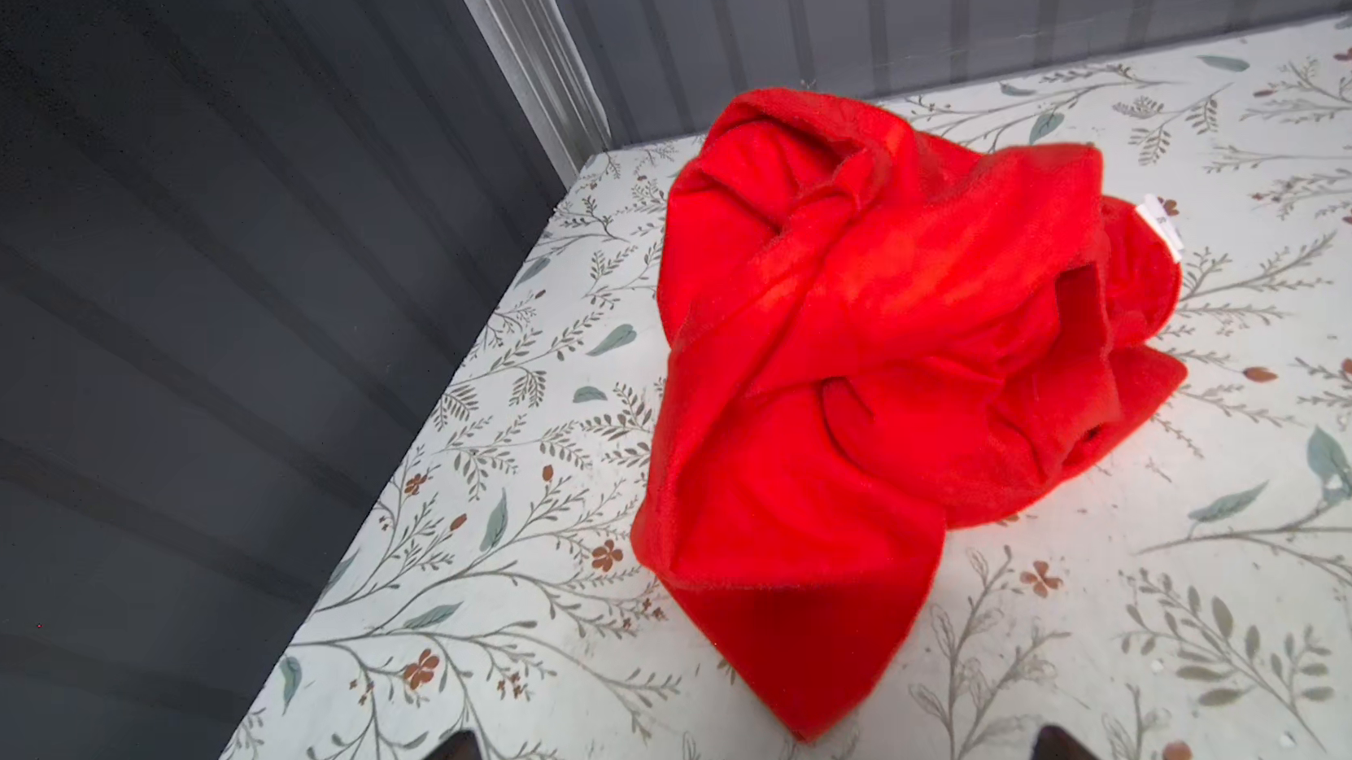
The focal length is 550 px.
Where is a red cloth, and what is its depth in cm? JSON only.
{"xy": [913, 295], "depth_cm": 15.6}
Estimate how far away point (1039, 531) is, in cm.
19.7
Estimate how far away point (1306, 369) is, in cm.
20.3
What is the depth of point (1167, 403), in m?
0.210
